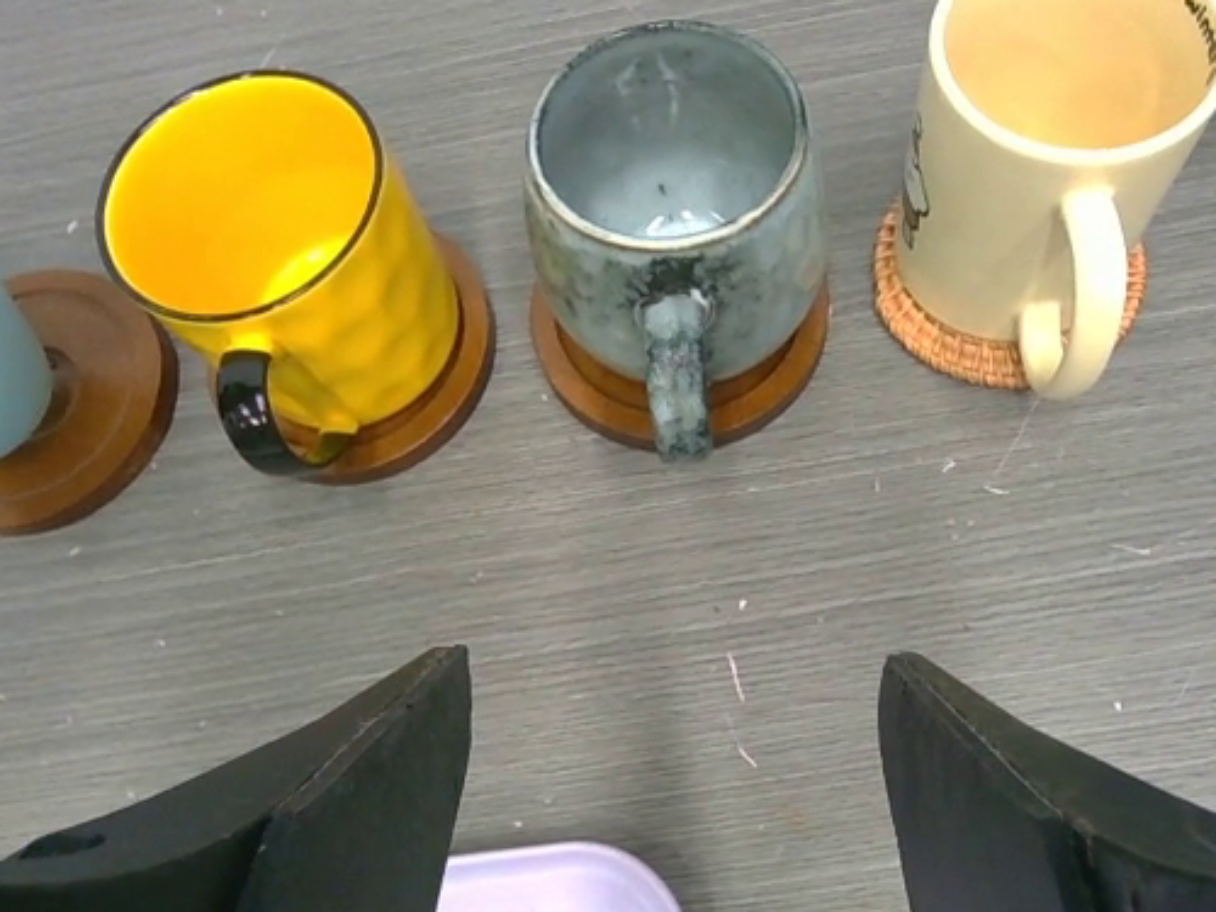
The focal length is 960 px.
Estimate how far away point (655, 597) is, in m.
0.33
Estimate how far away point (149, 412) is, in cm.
35.6
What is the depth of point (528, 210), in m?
0.28
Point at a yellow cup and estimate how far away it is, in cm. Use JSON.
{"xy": [263, 224], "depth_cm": 33.5}
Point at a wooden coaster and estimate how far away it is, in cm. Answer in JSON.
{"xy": [100, 431], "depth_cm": 35.6}
